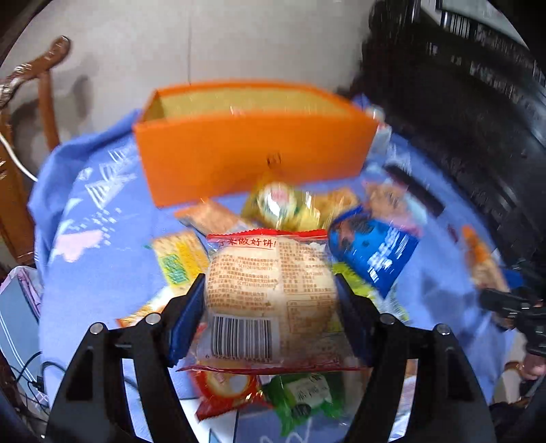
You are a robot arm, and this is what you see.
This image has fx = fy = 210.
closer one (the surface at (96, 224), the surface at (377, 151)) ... The surface at (96, 224)
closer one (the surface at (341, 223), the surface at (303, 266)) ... The surface at (303, 266)
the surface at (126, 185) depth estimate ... 275 millimetres
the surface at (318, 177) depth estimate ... 313 millimetres
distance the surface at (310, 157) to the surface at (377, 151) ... 222 millimetres
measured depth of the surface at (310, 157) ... 276 millimetres
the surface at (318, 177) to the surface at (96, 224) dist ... 336 millimetres
